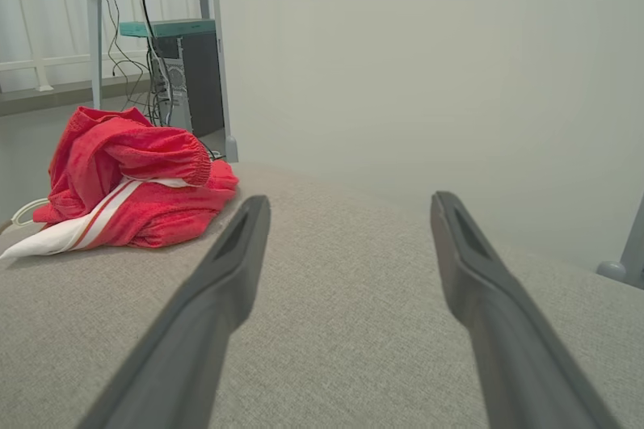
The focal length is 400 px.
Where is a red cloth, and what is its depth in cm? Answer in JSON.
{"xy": [113, 147], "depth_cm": 36.4}
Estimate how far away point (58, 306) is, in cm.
31.5
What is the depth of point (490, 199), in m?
0.708
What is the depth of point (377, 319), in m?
0.300
